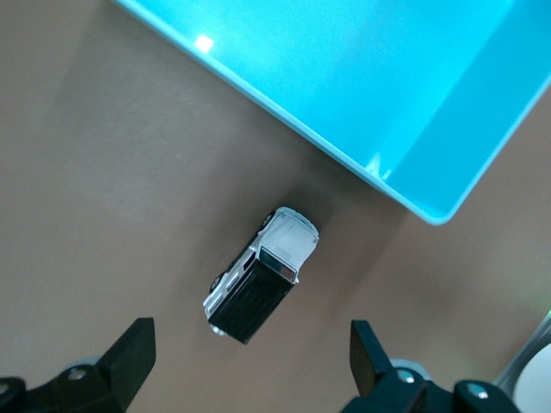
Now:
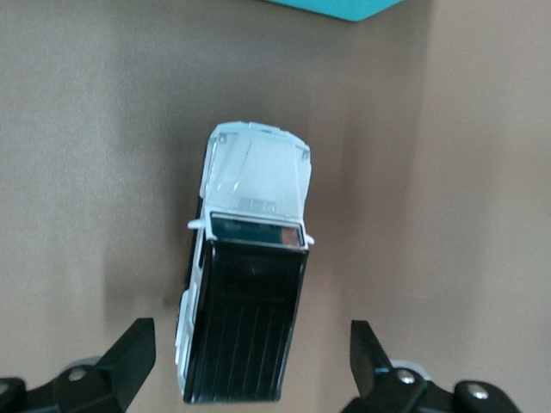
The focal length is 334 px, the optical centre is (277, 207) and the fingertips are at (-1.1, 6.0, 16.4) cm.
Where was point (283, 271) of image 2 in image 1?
[279, 288]
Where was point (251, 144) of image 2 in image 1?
[294, 225]
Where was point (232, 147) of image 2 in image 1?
[285, 222]
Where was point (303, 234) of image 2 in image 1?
[295, 276]
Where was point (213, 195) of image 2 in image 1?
[265, 239]
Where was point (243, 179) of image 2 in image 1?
[282, 239]
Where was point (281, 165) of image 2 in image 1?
[302, 241]
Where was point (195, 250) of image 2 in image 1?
[241, 256]
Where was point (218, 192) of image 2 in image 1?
[268, 238]
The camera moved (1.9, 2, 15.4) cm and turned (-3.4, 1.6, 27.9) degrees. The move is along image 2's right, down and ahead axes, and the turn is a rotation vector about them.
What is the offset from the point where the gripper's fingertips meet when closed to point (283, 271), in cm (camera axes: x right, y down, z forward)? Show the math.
Match in image 1: (279, 288)
Lens distortion: small, but the shift is too small to rely on once the turn is undone
Depth by eye ≈ 13.6 cm
Right of the camera = (x - centre x) * depth / focal length = (283 - 277) * 13.6 / 334 = 0.2 cm
Down from the camera = (y - centre y) * depth / focal length = (271 - 207) * 13.6 / 334 = 2.6 cm
From the fingertips = (right, down, depth) - fingertips = (0.2, 2.6, 13.6) - (-1.1, 6.0, 16.4) = (1.3, -3.4, -2.8) cm
If I closed now, would that point be between the fingertips? no
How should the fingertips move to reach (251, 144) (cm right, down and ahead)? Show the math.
Match in image 1: (294, 225)
Lens distortion: small
Corrected for the turn = (294, 225) rotated by (3.4, -1.6, -27.9) degrees = (287, 198)
Parallax in y = 198 - 144 = 54 px
Pixels from centre = 198 - 207 = -9 px
Depth = (focal length * move down - pixels from centre * move ahead) / parallax = (334 * 2 - (-9) * 15.4) / 54 = (668 - (-138.6)) / 54 = 806.6 / 54 = 14.9 cm
Right of the camera = (x - centre x) * depth / focal length = (251 - 277) * 14.9 / 334 = -1.2 cm
Down from the camera = (y - centre y) * depth / focal length = (144 - 207) * 14.9 / 334 = -2.8 cm
From the fingertips = (right, down, depth) - fingertips = (-1.2, -2.8, 14.9) - (-1.1, 6.0, 16.4) = (-0.1, -8.8, -1.5) cm
If I closed now, would that point be between the fingertips? no
